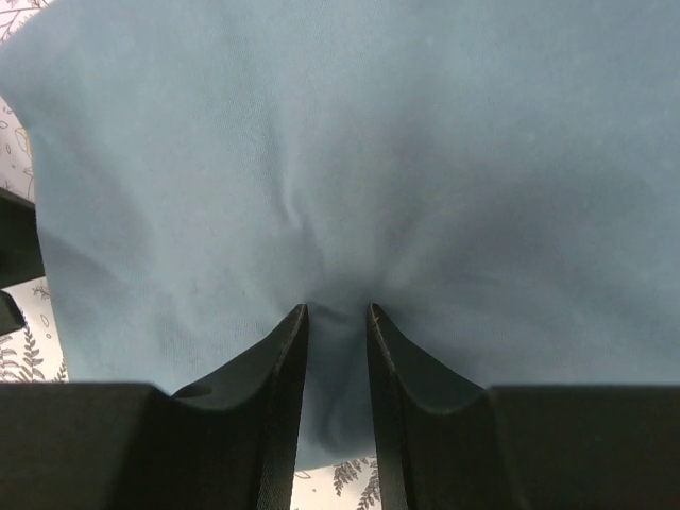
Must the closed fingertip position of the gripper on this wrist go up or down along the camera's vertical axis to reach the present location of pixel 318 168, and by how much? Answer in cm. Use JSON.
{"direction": "up", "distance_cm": 5.1}

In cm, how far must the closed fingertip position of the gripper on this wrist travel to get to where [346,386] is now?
2.8

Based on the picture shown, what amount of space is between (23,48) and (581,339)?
26.3 cm

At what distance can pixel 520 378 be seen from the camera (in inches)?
5.46

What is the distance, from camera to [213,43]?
0.532 feet

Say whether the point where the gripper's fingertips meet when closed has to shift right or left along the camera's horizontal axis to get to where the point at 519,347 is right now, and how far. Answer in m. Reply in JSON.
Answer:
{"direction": "right", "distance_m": 0.061}

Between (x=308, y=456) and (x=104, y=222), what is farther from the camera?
(x=104, y=222)

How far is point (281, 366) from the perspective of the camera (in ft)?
0.300

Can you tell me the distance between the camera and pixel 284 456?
90mm

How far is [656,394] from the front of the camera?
1.33 inches

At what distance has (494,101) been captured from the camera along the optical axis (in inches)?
5.27

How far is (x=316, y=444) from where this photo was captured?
156 millimetres

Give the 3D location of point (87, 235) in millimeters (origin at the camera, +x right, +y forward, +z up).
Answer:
(-110, 181, 11)

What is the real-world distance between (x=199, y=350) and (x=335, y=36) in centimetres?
12.9

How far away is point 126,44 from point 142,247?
0.284 feet

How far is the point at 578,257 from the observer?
131mm

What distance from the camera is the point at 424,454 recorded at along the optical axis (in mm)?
52

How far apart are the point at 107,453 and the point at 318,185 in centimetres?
12.4

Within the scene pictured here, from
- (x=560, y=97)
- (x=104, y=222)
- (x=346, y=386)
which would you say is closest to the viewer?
(x=560, y=97)

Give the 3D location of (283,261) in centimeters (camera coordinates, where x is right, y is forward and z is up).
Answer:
(-2.1, 15.3, -0.1)

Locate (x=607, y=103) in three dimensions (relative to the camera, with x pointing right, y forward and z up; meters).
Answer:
(0.081, 0.125, 0.047)

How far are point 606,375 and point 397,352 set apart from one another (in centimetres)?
7.9

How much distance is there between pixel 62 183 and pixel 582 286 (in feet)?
0.705

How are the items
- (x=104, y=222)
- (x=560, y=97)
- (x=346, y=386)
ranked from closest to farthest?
1. (x=560, y=97)
2. (x=346, y=386)
3. (x=104, y=222)

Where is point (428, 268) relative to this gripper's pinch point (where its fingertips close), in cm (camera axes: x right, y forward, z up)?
(3.1, -0.8, 1.6)

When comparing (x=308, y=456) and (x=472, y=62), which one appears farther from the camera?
(x=308, y=456)

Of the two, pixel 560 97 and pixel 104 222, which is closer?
pixel 560 97
